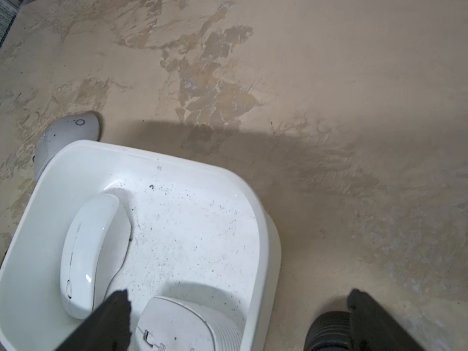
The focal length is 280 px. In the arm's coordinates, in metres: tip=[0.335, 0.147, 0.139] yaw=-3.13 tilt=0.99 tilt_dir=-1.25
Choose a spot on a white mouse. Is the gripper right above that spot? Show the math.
White mouse: pixel (98, 235)
Spot straight below the gripper: (314, 305)
Offset right in the image ≈ -0.191 m
Offset up in the image ≈ 0.052 m
Image right, in the arm's axes = (cos(yaw), sin(yaw)) = (cos(-3.13), sin(-3.13)) = (-1.000, -0.012)
Image up, in the arm's axes = (-sin(yaw), cos(yaw)) = (0.012, -1.000)
Move = offset right × image right + offset up × image up = -0.191 × (-1.000, -0.012) + 0.052 × (0.012, -1.000) = (0.192, -0.050) m
Target = tip + move = (0.335, 0.147) + (0.192, -0.050) = (0.527, 0.097) m
Length of the move = √(0.192² + (-0.050)²) = 0.198 m
Lined up (within 0.02 m)? 0.198 ≥ 0.02, so no
